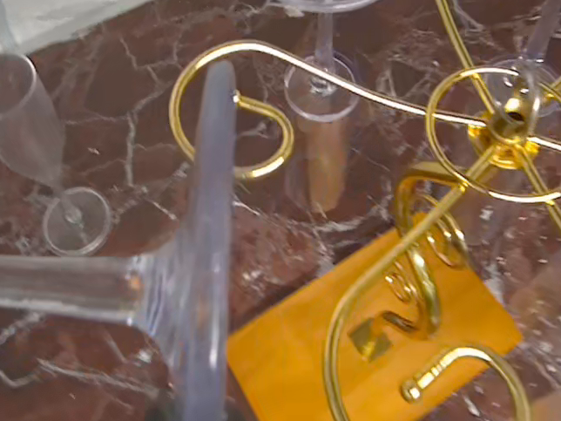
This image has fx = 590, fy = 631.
am i right that pixel (106, 420) is further from camera than pixel (30, 193)
Answer yes or no.
Answer: No.
Find out if pixel (304, 235) is farther than 0.27 m from the camera
Answer yes or no.
Answer: Yes.
How far from the camera would you say pixel (78, 369) is? No need to be exact. Reply in plain English.
Answer: Close to 0.51 m.
For this image, determine the depth of pixel (43, 188). No need to be exact. Reply in plain English.
Answer: Estimated at 0.57 m.
Camera-to-pixel (521, 344) range? No need to be exact. Reply in plain English.
Answer: The depth is 0.53 m.
How far does the camera sit from pixel (517, 278)? No need to be exact. Reply in plain English.
Answer: I'd estimate 0.56 m.
